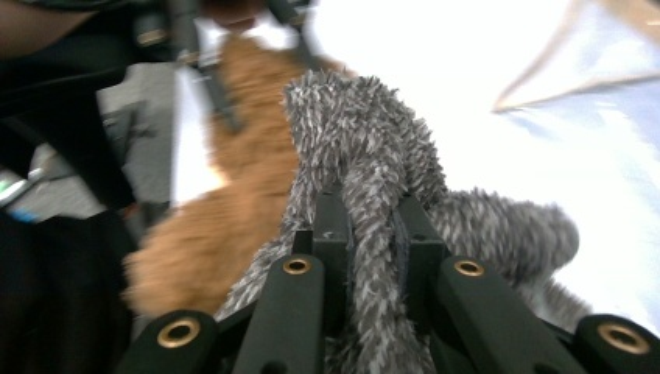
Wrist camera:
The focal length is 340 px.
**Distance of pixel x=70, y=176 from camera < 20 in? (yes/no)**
No.

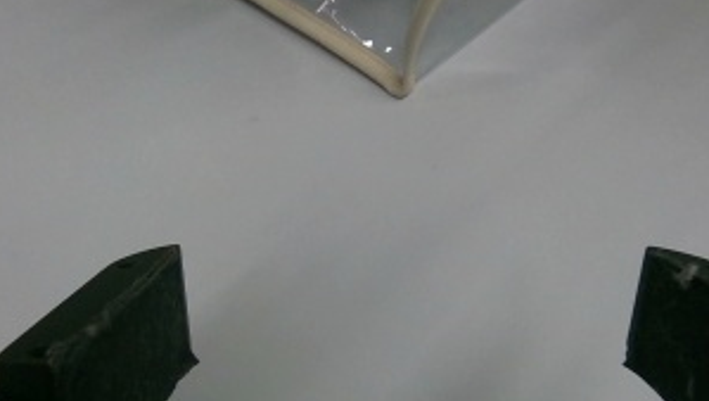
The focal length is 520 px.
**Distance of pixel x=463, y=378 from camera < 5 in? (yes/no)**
No.

